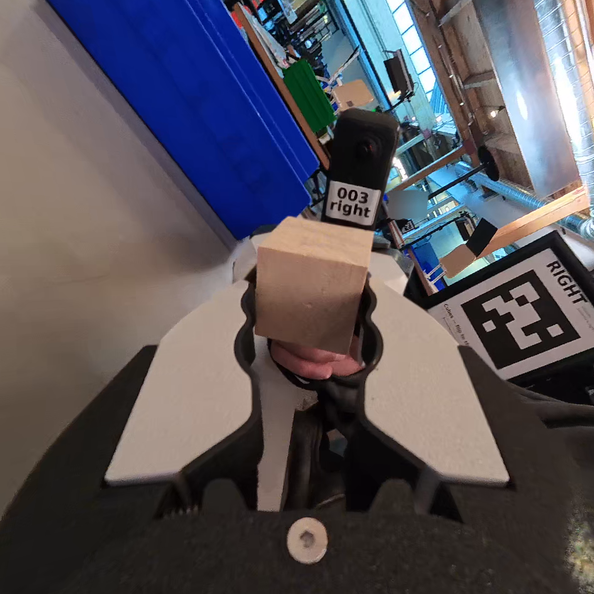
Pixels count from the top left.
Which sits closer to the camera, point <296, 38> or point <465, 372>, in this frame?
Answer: Point <465, 372>
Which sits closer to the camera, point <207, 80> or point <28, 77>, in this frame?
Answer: Point <28, 77>
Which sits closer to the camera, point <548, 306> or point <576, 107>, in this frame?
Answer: Point <548, 306>
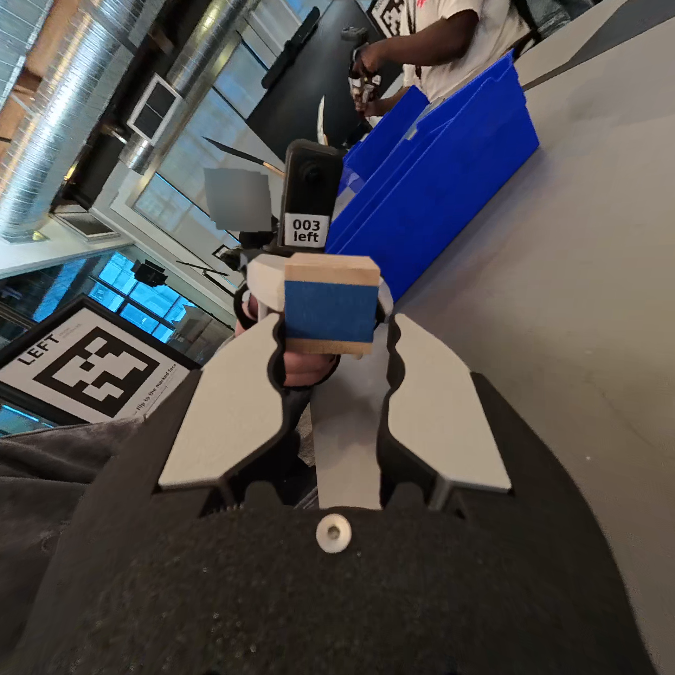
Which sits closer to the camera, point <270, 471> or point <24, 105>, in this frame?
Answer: Point <270, 471>
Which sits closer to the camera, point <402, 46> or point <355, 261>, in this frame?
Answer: Point <355, 261>
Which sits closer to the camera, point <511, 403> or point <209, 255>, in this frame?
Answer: Point <511, 403>
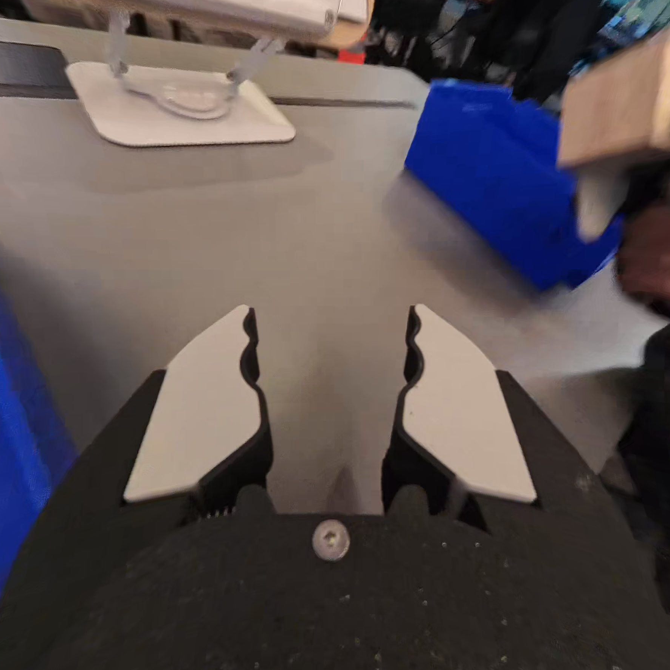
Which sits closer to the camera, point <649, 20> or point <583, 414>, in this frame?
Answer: Point <583, 414>
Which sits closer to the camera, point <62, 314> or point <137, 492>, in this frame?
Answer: Point <137, 492>
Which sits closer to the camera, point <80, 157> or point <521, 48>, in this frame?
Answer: Point <80, 157>
